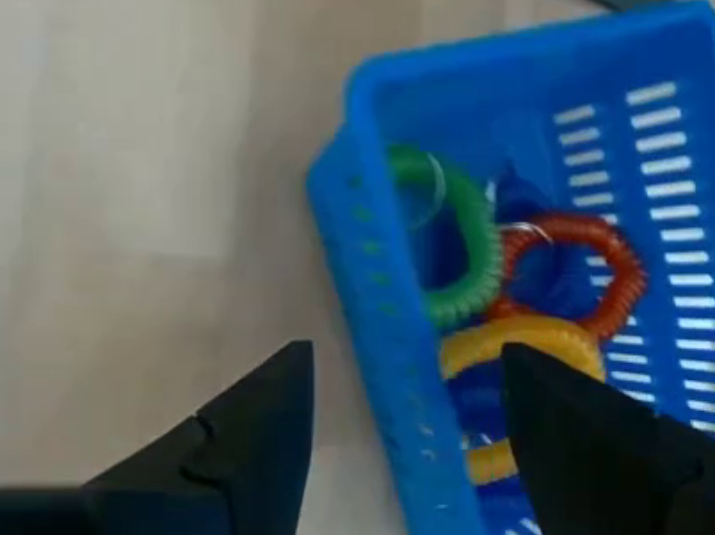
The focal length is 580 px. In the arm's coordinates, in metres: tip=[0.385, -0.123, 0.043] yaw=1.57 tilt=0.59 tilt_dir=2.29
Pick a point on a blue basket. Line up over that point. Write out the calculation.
Blue basket: pixel (582, 109)
Spot straight below the gripper: (407, 366)
Gap right in the picture ≈ 0.083 m
Gap up in the picture ≈ 0.070 m
Picture right, in the arm's axes = (cos(yaw), sin(yaw)) = (cos(1.57), sin(1.57)) = (0.001, 1.000)
Picture up, in the arm's axes = (-sin(yaw), cos(yaw)) = (-1.000, 0.001)
Move = gap right × picture right + gap up × picture up = 0.083 × (0.001, 1.000) + 0.070 × (-1.000, 0.001) = (-0.070, 0.083) m
Target = tip + move = (0.385, -0.123) + (-0.070, 0.083) = (0.315, -0.040) m
Distance to move = √((-0.070)² + 0.083²) = 0.109 m
Lined up before the move (within 0.02 m)? 0.109 ≥ 0.02, so no
